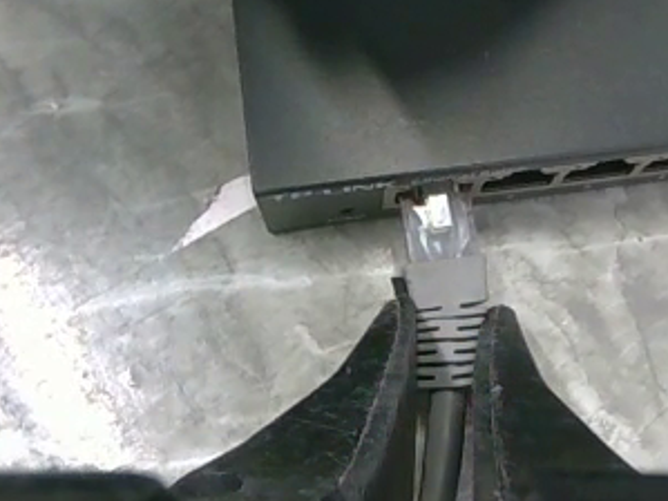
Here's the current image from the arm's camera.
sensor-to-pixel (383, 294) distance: 16cm.
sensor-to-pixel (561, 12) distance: 14cm.
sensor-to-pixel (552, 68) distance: 14cm.
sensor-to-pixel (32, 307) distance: 16cm.
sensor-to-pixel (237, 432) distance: 15cm.
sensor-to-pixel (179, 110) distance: 16cm.
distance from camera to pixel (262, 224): 16cm.
